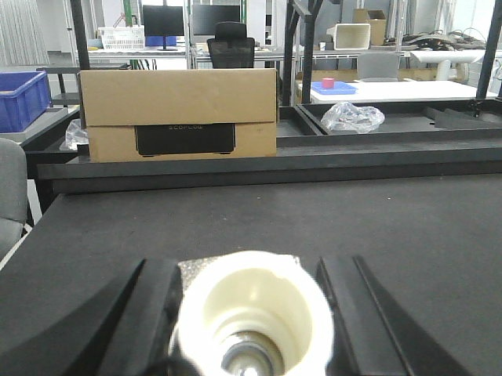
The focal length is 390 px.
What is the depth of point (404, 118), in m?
1.957
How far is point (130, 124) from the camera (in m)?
0.926
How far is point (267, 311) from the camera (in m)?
0.100
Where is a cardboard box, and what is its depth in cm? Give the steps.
Location: (205, 113)
Opposite edges: (85, 116), (276, 114)
Span in the image = sqrt((276 - 85)^2 + (116 - 114)^2) = 191 px
Actual span ≈ 45.3 cm
Distance = focal length * actual span / span in the image = 390 * 45.3 / 191 = 92.5 cm
